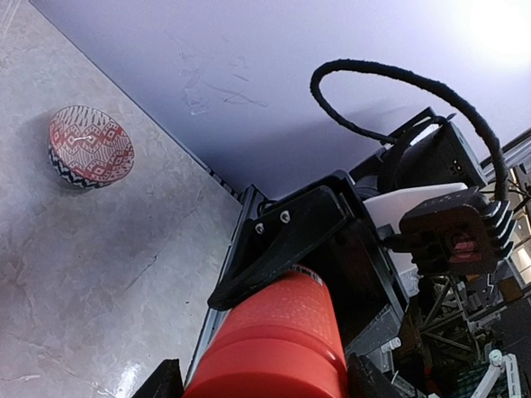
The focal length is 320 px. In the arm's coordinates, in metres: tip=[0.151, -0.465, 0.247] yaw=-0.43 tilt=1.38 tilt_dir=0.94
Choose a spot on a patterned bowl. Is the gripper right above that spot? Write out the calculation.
Patterned bowl: pixel (92, 153)
Spot straight below the gripper: (264, 374)
Offset right in the picture ≈ -0.094 m
Offset up in the picture ≈ 0.303 m
Picture right, in the arm's axes = (cos(yaw), sin(yaw)) = (cos(-0.43), sin(-0.43)) = (0.909, -0.417)
Picture up, in the arm's axes = (-sin(yaw), cos(yaw)) = (0.417, 0.909)
Move = offset right · picture right + offset up · picture up = -0.094 · (0.909, -0.417) + 0.303 · (0.417, 0.909) = (0.041, 0.315) m
Target = tip + move = (0.151, -0.465) + (0.041, 0.315) = (0.192, -0.150) m
Distance to move = √(0.041² + 0.315²) = 0.318 m
Lined up (within 0.02 m)? 0.318 ≥ 0.02, so no
